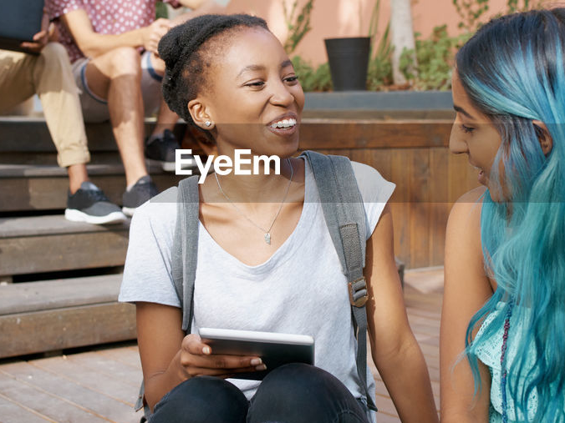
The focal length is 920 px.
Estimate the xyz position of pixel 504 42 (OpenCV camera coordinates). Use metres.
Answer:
(0.29, -0.22, 1.18)

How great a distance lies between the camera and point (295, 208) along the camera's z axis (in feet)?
5.36

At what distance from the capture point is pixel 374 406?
160 centimetres

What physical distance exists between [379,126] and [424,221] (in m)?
0.54

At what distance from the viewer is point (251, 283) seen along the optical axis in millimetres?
1529

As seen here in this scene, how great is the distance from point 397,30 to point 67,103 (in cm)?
326

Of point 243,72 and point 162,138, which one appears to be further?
point 162,138

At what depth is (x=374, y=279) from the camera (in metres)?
1.59

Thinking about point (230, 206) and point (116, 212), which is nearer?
point (230, 206)

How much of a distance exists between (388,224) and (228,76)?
38cm

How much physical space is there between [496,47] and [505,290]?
32 centimetres

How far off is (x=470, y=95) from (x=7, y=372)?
205 cm

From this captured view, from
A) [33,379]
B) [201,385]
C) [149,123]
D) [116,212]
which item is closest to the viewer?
[201,385]

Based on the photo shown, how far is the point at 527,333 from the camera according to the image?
120cm

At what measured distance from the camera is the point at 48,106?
346cm

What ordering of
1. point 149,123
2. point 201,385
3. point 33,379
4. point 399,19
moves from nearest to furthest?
point 201,385 → point 33,379 → point 149,123 → point 399,19

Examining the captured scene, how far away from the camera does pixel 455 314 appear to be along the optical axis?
4.26 feet

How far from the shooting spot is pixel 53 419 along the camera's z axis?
2382mm

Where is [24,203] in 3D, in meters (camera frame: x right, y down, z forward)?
(-0.98, -0.03, 3.55)

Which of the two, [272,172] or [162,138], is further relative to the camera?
[162,138]

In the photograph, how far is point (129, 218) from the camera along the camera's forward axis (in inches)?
135

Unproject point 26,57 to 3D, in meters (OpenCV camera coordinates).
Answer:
(-0.97, -0.58, 3.51)

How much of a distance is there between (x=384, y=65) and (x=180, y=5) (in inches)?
120
